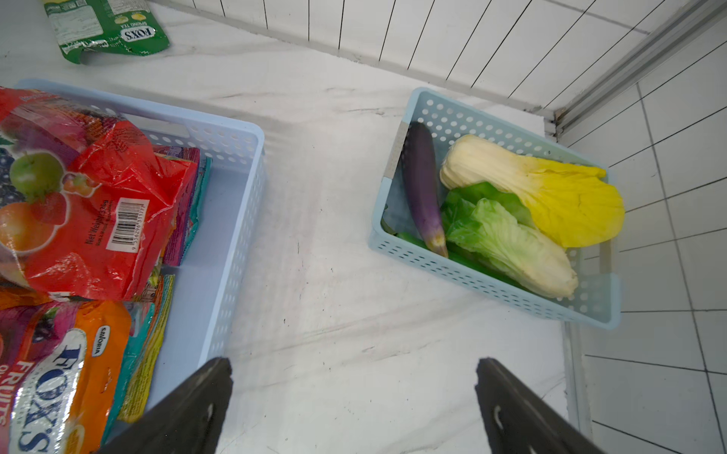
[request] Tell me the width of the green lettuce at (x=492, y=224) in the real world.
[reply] About 83 millimetres.
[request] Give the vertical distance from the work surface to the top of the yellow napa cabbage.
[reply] Its top is 113 millimetres up.
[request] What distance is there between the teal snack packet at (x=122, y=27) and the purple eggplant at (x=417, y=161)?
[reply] About 471 millimetres, straight-line.
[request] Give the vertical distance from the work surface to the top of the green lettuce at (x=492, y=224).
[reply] It reaches 94 millimetres.
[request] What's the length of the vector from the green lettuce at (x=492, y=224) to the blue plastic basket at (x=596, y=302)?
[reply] roughly 160 millimetres
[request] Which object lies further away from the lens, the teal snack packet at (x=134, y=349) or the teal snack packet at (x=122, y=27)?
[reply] The teal snack packet at (x=122, y=27), by depth.
